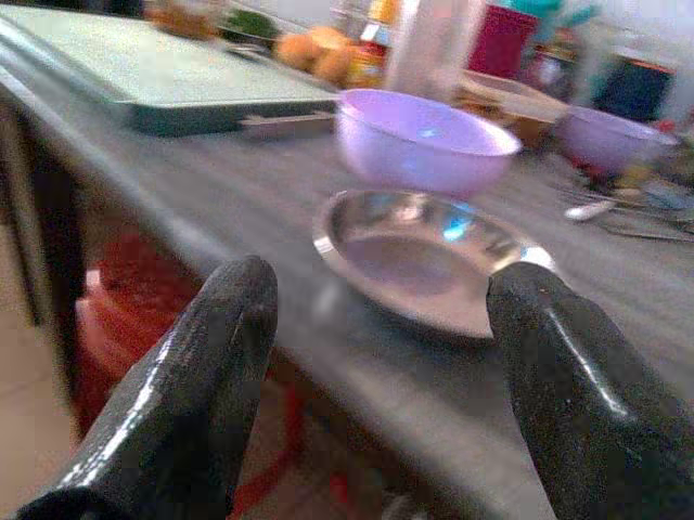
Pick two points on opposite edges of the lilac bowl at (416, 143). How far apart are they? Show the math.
Real size: about 12.4 cm
Edges: (337, 131), (511, 159)
Size in the image = sqrt((511 - 337)^2 + (159 - 131)^2) = 176 px
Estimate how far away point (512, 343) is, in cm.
8.6
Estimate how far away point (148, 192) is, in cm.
27.5
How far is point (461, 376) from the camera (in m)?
0.20
